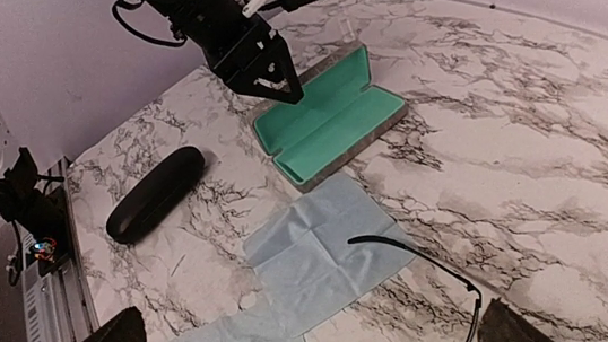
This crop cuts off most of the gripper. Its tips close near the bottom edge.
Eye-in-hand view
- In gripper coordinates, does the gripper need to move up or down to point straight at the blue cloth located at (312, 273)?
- down
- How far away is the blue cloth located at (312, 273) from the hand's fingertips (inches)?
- 9.9 in
